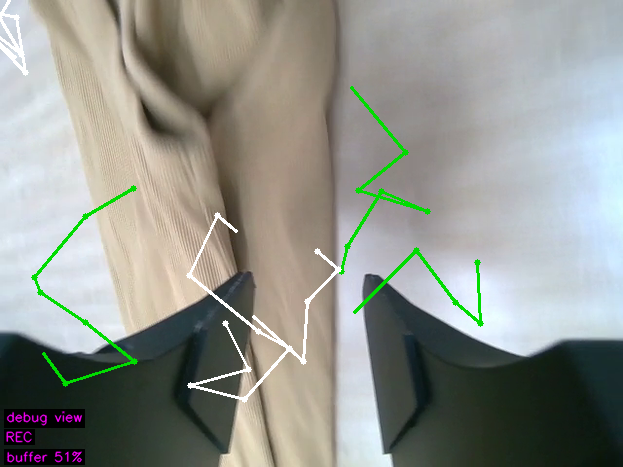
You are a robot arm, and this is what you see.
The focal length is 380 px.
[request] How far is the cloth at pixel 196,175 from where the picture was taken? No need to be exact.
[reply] 176 millimeters
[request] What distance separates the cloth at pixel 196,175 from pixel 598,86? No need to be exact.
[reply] 157 millimeters
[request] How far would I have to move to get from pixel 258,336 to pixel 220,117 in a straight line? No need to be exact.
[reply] 127 millimeters
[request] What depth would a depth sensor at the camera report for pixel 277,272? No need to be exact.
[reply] 205 millimeters
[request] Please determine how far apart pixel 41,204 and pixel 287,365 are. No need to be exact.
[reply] 211 millimeters
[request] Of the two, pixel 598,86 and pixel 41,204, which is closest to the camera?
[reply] pixel 598,86
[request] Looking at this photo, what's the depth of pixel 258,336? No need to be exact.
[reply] 228 millimeters
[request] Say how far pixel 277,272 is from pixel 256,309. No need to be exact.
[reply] 32 millimeters
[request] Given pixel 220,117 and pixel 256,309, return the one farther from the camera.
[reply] pixel 256,309
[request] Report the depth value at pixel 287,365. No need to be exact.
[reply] 227 millimeters
